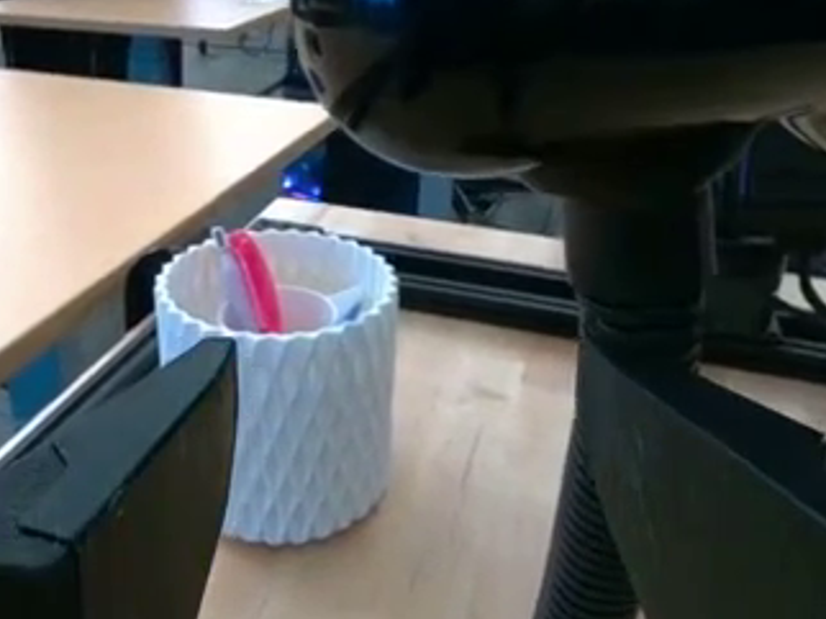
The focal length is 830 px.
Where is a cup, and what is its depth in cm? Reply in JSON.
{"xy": [283, 391], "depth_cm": 35.6}
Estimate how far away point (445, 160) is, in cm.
9.8
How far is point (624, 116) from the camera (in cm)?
9.2
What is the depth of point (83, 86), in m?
1.259
